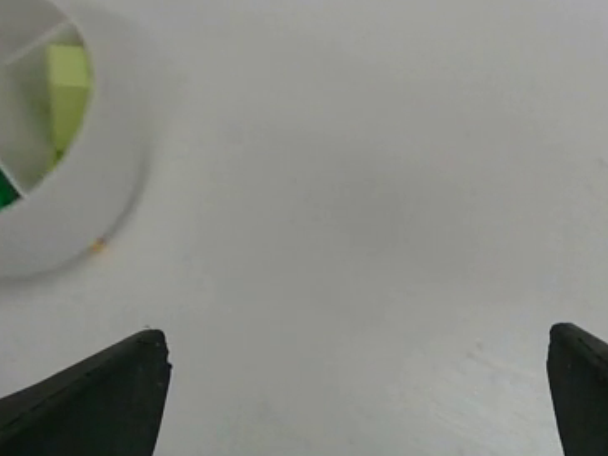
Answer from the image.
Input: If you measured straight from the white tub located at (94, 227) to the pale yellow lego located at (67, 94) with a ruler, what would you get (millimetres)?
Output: 78
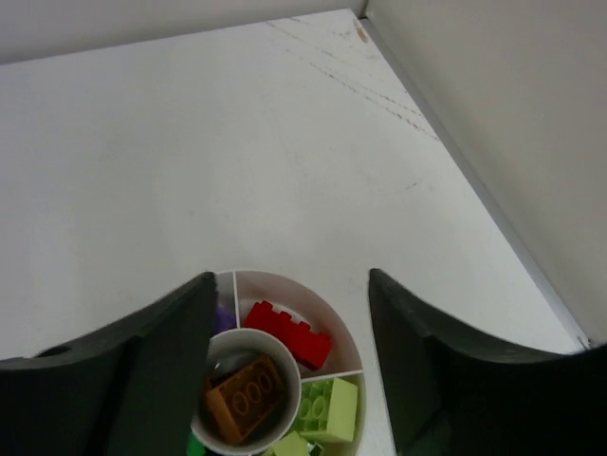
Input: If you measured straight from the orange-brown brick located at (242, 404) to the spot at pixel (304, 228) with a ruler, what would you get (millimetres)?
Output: 189
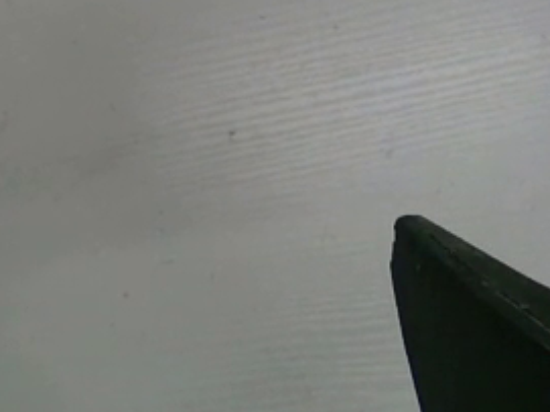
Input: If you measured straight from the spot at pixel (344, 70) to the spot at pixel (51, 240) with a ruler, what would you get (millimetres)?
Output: 151
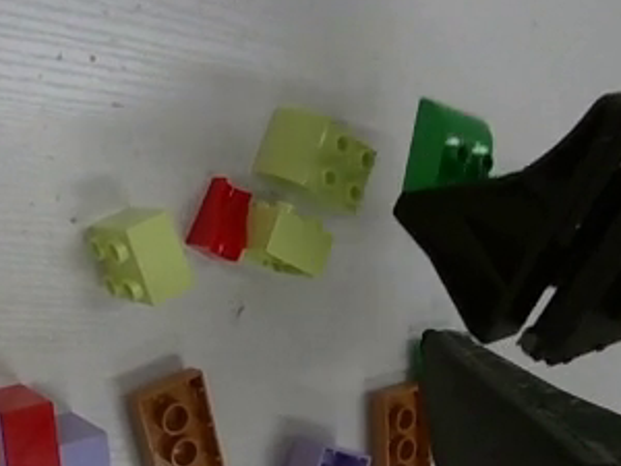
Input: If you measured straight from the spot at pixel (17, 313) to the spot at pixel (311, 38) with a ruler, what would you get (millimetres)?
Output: 182
